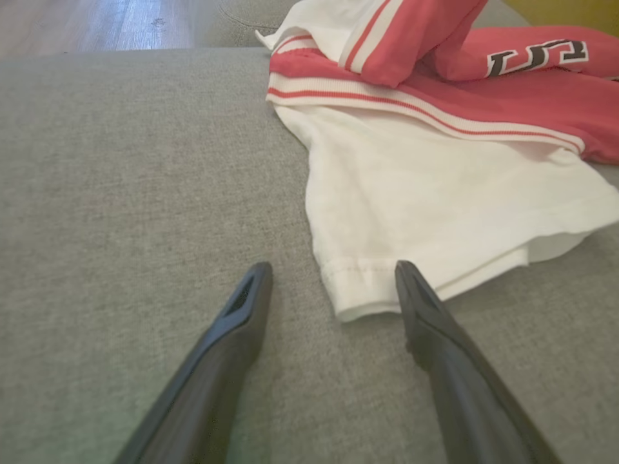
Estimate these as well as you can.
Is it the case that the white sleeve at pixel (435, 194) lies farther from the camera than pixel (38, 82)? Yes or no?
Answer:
no
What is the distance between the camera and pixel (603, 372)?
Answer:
around 9.1cm
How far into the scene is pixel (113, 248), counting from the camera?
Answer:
around 10.6cm
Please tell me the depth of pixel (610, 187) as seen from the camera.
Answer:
around 12.0cm
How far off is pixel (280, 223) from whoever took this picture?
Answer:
around 11.9cm
